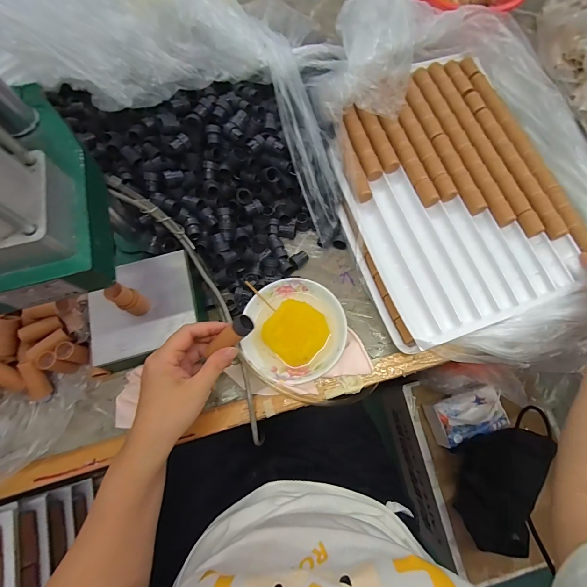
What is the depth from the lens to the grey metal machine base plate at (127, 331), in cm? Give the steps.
Opposite edges: (89, 326), (197, 301)
Real size across the view ≈ 13.6 cm
Size in pixels = √((197 − 89)² + (326 − 301)²) = 111 px
Focal length ≈ 330 px
Distance from the camera = focal length × real size / size in pixels = 330 × 13.6 / 111 = 40.4 cm
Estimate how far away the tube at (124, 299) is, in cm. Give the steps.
Opposite edges: (104, 289), (149, 310)
Real size across the view ≈ 5.6 cm
Size in pixels = √((149 − 104)² + (310 − 289)²) = 50 px
Distance from the camera = focal length × real size / size in pixels = 330 × 5.6 / 50 = 37.0 cm
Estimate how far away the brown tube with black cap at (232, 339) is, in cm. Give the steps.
Opposite edges: (206, 357), (248, 316)
Real size across the view ≈ 6.2 cm
Size in pixels = √((248 − 206)² + (357 − 316)²) = 59 px
Distance from the camera = focal length × real size / size in pixels = 330 × 6.2 / 59 = 34.7 cm
